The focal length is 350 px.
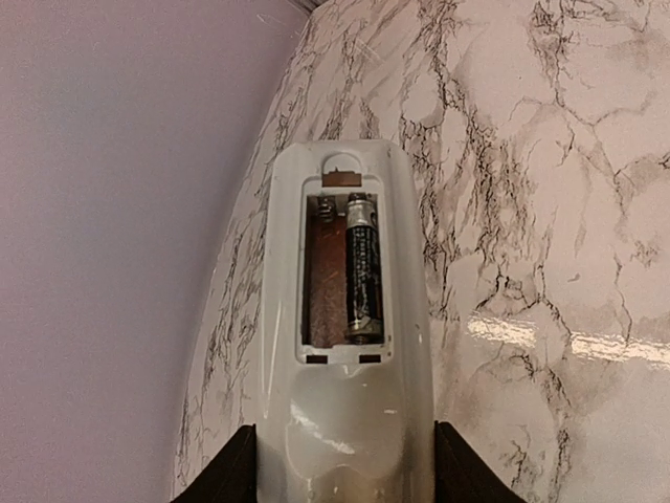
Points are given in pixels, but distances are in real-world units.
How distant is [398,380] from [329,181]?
0.063 metres

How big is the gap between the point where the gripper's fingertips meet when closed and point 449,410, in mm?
142

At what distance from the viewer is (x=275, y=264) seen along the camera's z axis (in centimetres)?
10.0

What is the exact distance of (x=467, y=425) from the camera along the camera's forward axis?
196mm

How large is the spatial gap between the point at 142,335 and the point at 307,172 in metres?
0.531

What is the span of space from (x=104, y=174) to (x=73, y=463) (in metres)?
0.490

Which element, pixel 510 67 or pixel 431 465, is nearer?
pixel 431 465

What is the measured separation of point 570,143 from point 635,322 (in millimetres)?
123

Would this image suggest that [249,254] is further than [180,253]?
No

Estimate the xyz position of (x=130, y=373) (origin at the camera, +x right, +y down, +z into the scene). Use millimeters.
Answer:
(-350, 189, 494)

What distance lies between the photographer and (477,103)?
26.2 cm

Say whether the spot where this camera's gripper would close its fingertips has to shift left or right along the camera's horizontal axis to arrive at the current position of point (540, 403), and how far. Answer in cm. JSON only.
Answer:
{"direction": "right", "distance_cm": 11.2}

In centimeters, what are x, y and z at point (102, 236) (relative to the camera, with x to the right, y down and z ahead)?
(-37.3, -3.6, 46.4)

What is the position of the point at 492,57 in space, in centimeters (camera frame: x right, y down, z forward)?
(13.5, -18.0, 26.1)

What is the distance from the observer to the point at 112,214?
473 millimetres

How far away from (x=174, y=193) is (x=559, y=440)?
59.4 cm

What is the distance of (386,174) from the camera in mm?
112

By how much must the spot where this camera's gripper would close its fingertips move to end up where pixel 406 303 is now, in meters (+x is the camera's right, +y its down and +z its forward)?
(0.017, -0.041, 0.002)

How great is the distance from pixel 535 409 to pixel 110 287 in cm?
56.7

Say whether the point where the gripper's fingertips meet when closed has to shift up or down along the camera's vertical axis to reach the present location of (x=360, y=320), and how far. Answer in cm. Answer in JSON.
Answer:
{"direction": "up", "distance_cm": 3.7}

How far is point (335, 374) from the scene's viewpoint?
0.279ft

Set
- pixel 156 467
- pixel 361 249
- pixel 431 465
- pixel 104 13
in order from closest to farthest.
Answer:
pixel 431 465
pixel 361 249
pixel 104 13
pixel 156 467

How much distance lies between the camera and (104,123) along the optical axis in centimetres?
44.9

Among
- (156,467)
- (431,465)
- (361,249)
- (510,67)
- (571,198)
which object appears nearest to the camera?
(431,465)

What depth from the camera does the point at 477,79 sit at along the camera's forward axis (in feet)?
0.879

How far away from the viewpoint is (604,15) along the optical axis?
182mm

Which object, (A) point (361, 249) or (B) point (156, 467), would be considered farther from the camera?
(B) point (156, 467)
